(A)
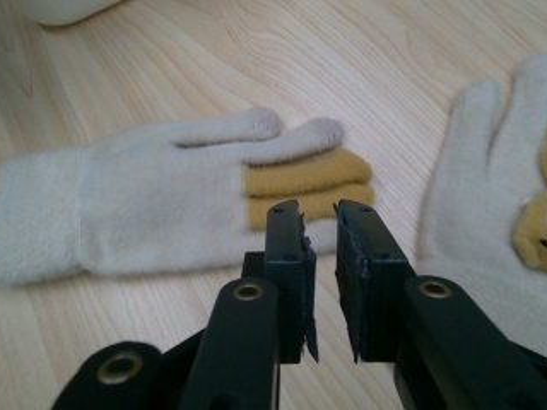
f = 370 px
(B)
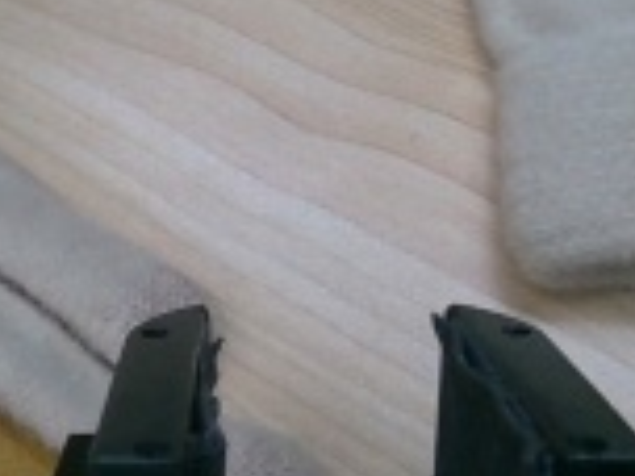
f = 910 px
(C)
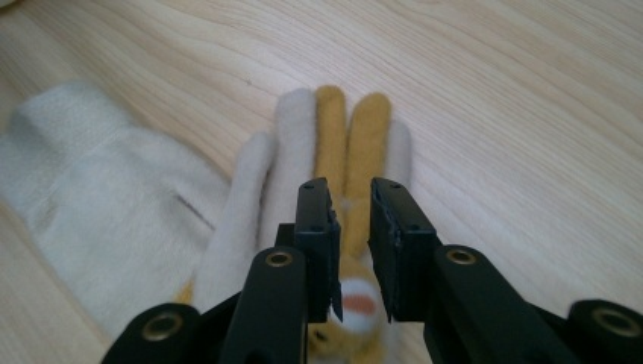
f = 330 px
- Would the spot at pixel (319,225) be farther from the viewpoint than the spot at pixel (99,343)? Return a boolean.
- false
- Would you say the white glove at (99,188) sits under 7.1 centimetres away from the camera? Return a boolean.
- false
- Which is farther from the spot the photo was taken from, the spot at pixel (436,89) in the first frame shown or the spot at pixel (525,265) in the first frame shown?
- the spot at pixel (436,89) in the first frame shown
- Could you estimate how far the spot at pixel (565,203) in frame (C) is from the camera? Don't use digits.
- seventeen centimetres
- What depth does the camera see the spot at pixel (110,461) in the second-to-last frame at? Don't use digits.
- seven centimetres
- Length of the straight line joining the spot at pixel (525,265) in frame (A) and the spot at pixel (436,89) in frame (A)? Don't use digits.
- twelve centimetres
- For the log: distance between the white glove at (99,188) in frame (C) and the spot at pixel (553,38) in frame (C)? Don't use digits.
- twenty-six centimetres
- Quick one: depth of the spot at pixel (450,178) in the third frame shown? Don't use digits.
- eighteen centimetres
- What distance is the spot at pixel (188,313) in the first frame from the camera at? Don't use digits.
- nineteen centimetres
